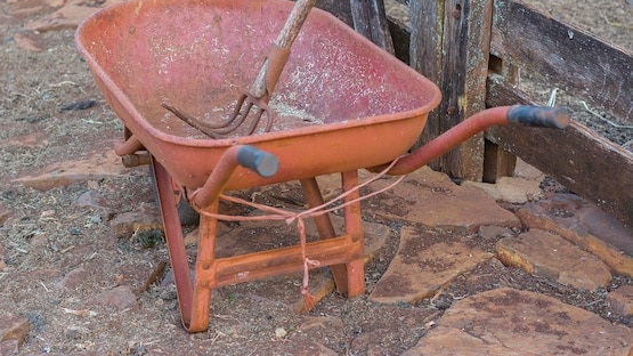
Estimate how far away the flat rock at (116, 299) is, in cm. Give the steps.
Edges: (97, 304), (134, 293)
Actual span ≈ 12.5 cm
Span in the image = √((134 − 97)² + (304 − 293)²) = 39 px
Focal length ≈ 1010 px
Distance = focal length × actual span / span in the image = 1010 × 12.5 / 39 = 323.7 cm
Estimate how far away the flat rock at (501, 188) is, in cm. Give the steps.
Edges: (462, 184), (540, 184)
Actual span ≈ 30.0 cm
Span in the image = 540 − 462 = 78 px
Distance = focal length × actual span / span in the image = 1010 × 30.0 / 78 = 388.5 cm
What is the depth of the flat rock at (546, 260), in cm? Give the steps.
Edges: (499, 241), (612, 279)
Actual span ≈ 40.3 cm
Span in the image = √((612 − 499)² + (279 − 241)²) = 119 px
Distance = focal length × actual span / span in the image = 1010 × 40.3 / 119 = 342.0 cm
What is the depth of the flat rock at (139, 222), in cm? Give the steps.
Edges: (109, 227), (160, 219)
Actual span ≈ 18.9 cm
Span in the image = √((160 − 109)² + (227 − 219)²) = 52 px
Distance = focal length × actual span / span in the image = 1010 × 18.9 / 52 = 367.1 cm
